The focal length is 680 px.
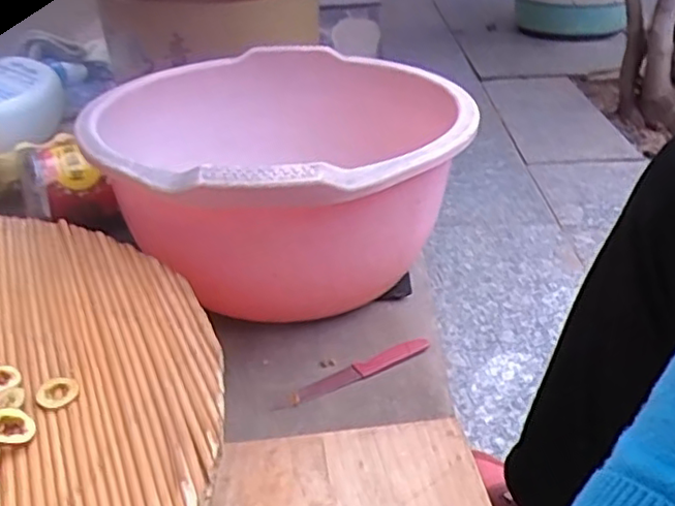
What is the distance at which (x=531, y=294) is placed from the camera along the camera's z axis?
113.1 centimetres

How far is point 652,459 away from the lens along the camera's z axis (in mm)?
285

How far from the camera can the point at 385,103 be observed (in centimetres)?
101.1

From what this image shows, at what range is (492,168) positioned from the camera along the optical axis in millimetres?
1505

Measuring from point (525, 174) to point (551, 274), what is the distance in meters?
0.402

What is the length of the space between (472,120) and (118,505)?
492 millimetres

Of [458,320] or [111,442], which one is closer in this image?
[111,442]

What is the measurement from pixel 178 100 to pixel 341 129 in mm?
278

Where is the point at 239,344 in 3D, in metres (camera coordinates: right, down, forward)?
(-0.099, 0.093, 0.687)

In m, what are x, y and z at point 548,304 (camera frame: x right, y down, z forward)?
(0.343, 0.083, 1.104)

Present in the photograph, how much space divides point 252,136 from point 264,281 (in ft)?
1.141

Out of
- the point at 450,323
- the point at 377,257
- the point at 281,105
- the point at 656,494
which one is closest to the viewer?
the point at 656,494

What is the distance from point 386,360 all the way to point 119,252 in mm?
270

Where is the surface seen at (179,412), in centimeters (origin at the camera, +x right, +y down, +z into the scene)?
(-9.9, 10.0, 42.6)

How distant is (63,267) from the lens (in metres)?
0.568

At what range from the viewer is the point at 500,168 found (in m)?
1.513

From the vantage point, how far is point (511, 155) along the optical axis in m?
1.584

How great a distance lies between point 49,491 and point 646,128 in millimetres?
1802

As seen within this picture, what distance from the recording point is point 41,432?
0.410m

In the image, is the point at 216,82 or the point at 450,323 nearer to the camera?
the point at 216,82

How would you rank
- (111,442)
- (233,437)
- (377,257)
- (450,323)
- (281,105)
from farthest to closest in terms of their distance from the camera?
(450,323)
(281,105)
(377,257)
(233,437)
(111,442)

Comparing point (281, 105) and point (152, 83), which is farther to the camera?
point (281, 105)

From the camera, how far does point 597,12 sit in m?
2.419
